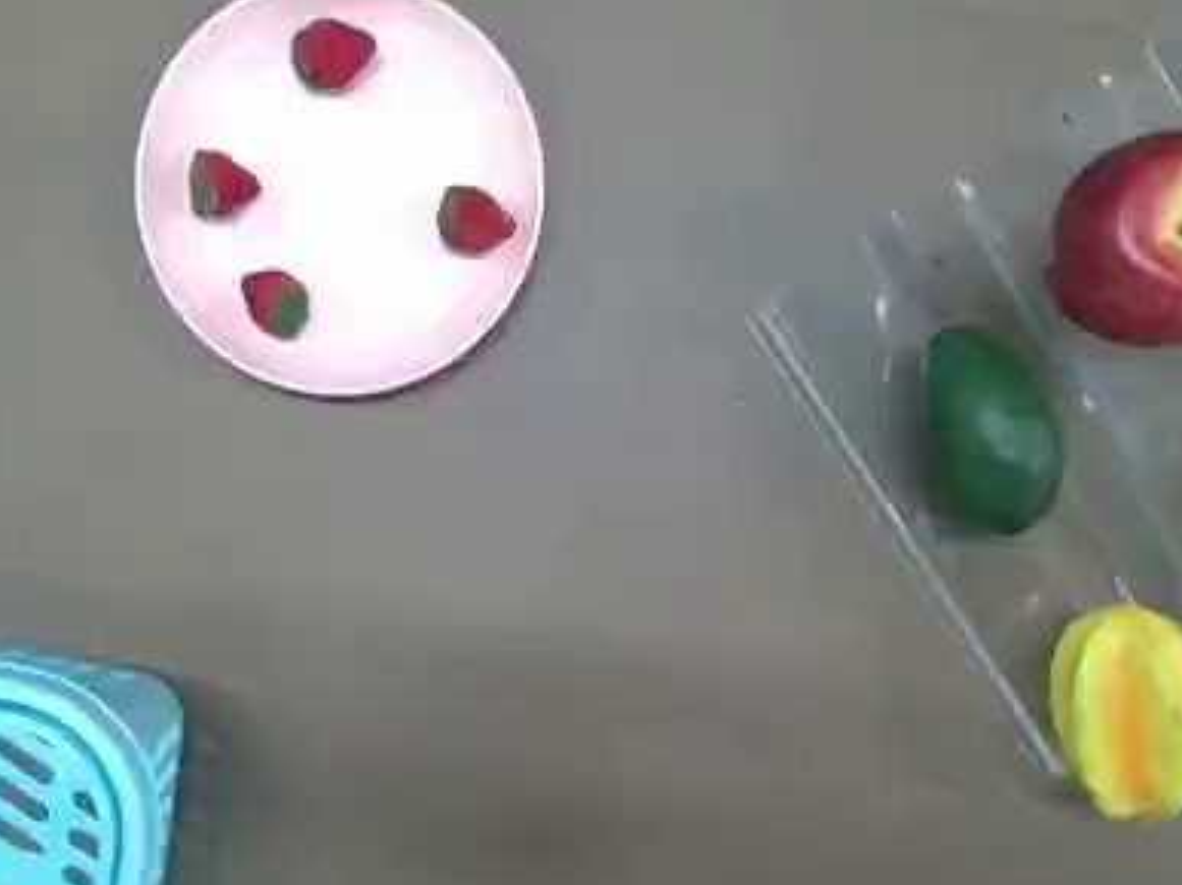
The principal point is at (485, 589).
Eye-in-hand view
x, y, z in cm of the red apple relative to the camera (x right, y down, z forward)? Answer: (25.1, -13.4, 43.4)
